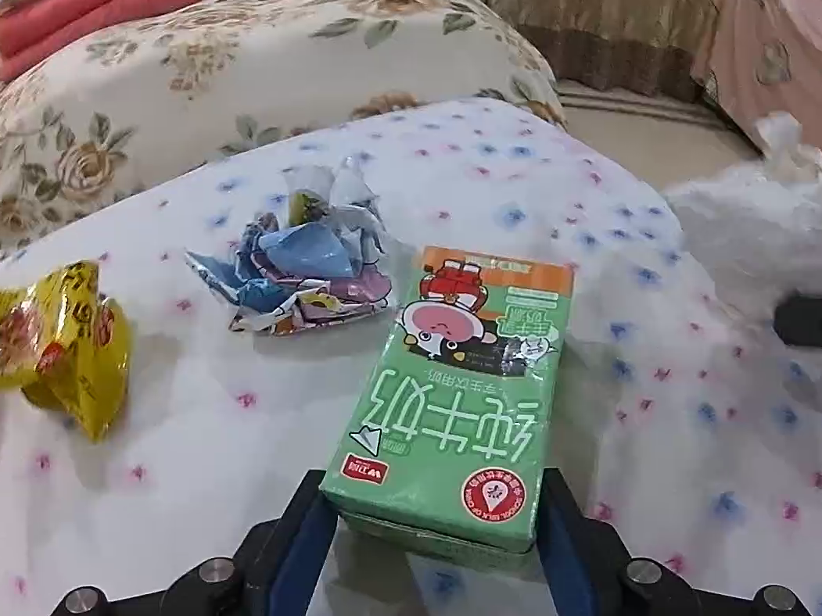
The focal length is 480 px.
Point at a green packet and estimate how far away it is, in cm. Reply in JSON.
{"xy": [436, 466], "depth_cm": 10.6}
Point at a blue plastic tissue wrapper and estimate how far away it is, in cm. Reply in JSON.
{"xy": [306, 272], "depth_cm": 15.9}
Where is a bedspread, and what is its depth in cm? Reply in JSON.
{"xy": [141, 102], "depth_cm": 67.7}
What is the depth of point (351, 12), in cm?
67.1
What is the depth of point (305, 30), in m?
0.66
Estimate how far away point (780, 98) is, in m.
1.20
